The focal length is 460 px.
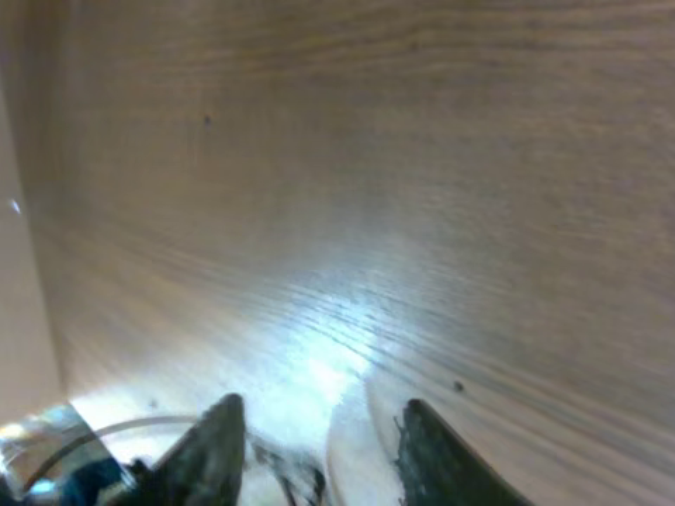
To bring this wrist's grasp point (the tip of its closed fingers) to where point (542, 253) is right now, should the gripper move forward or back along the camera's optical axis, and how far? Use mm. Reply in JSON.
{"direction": "forward", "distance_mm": 93}

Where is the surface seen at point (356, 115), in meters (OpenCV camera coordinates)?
(0.010, -0.072, 0.239)

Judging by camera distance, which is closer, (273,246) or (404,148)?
(404,148)

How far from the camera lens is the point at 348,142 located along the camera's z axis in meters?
0.246

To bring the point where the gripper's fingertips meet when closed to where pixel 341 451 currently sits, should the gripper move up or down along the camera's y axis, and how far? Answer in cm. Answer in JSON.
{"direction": "down", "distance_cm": 10.0}

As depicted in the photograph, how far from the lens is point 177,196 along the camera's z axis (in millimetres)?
390

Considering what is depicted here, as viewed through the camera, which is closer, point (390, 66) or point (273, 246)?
point (390, 66)

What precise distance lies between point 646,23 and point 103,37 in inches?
17.68

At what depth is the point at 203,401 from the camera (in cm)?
44.4

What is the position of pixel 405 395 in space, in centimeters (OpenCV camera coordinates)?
(3.8, 8.0, 25.7)

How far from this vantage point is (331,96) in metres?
0.247

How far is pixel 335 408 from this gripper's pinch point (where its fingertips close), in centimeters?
22.0

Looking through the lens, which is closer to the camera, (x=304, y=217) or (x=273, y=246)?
(x=304, y=217)

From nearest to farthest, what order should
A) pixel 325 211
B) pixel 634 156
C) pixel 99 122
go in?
pixel 634 156 < pixel 325 211 < pixel 99 122

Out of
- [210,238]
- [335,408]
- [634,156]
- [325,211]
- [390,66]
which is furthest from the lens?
[210,238]

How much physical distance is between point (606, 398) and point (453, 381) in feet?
0.228

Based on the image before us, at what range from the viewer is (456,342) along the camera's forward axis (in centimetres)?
22.6

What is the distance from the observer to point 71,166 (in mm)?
571

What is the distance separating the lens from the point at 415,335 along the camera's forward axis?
243 millimetres

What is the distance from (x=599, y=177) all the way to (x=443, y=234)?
70 mm

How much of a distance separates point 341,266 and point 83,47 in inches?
15.68

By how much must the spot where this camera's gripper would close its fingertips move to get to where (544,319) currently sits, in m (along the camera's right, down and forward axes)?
(0.089, -0.006, 0.098)

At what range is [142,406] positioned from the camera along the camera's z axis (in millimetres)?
572

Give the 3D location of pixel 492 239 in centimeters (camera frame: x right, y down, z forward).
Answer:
(6.8, -0.6, 20.1)

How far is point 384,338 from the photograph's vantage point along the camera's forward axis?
0.849ft

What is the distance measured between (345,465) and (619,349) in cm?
20.0

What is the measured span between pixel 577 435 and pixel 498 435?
1.46 inches
